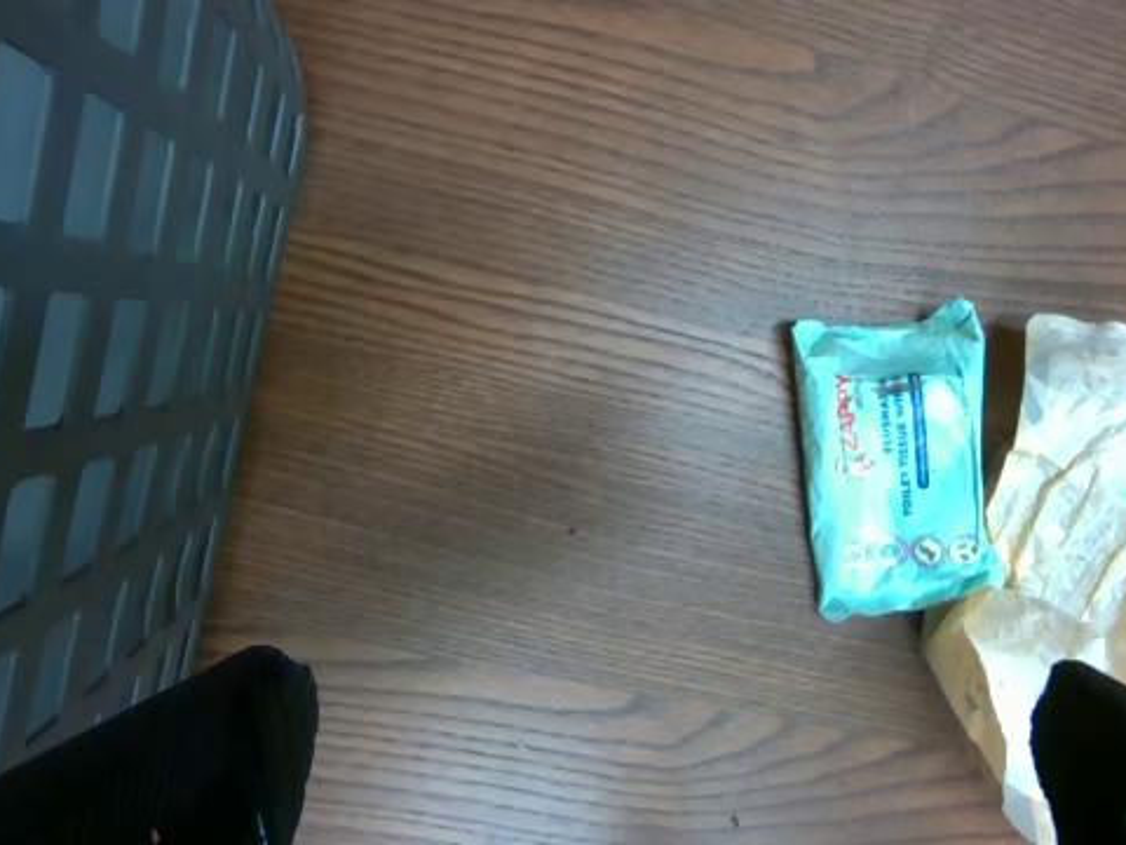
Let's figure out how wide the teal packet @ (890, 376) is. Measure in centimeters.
7.0
